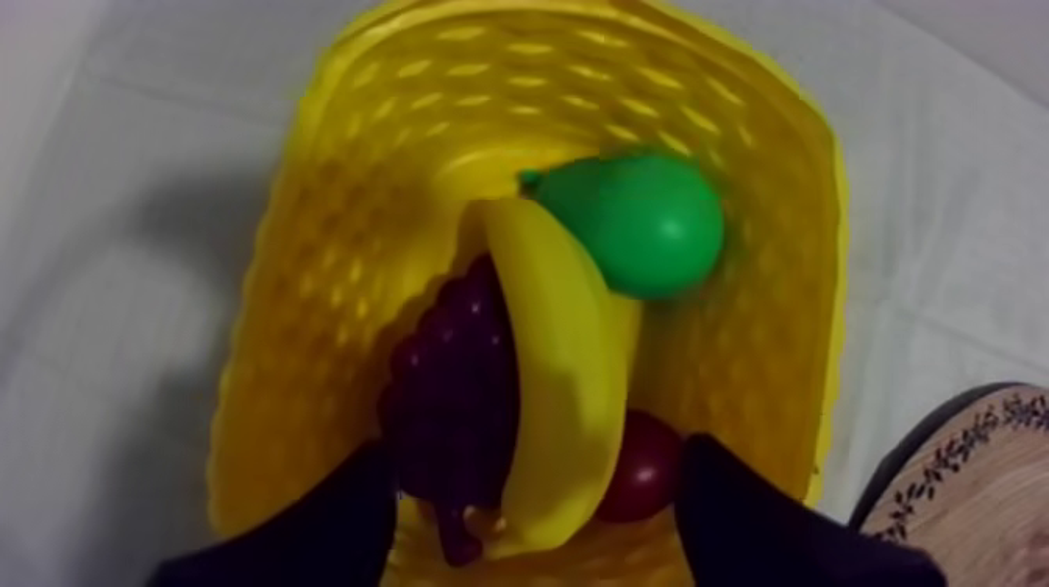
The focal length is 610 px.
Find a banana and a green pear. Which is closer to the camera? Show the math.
Banana: at (554, 361), depth: about 21.7 cm
Green pear: at (648, 220), depth: about 24.2 cm
Compare the depths: 21.7 < 24.2
Closer to the camera: banana
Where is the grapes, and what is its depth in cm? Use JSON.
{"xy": [453, 391], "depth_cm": 23.0}
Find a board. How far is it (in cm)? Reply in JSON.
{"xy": [968, 484], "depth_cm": 28.2}
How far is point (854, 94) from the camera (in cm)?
33.0
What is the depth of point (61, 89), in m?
0.29
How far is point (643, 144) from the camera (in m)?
0.28
